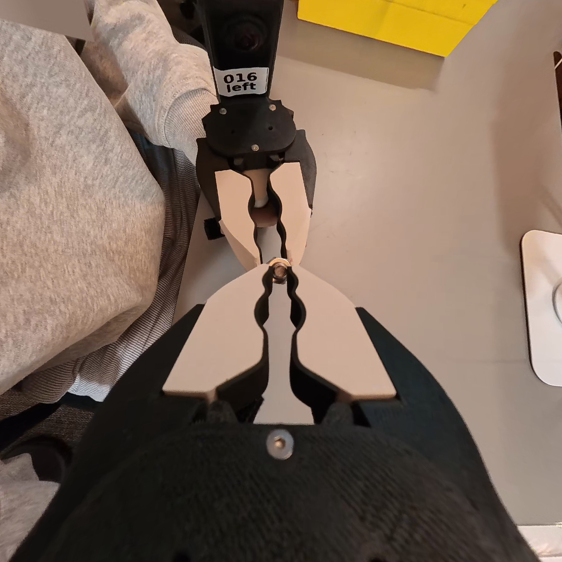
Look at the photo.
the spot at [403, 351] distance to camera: 7.8 centimetres
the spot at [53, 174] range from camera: 18.2 centimetres
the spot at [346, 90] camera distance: 37.4 centimetres
